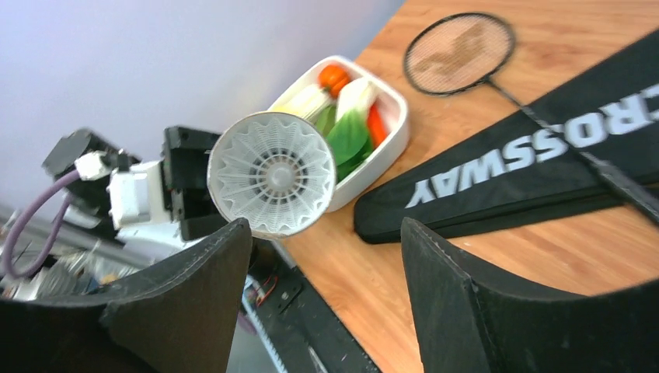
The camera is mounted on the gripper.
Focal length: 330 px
Operator: Consider the black racket handle seen at (623,186). Is the racket bag seen at (509,180) to its right or its left in the image?
Robot: left
Operator: Say the robot moves its gripper 400 millimetres forward in the direction it's pointing. Would the fingertips end up past where they'd be level with the black racket handle seen at (623,186)? (yes/no)
Robot: yes
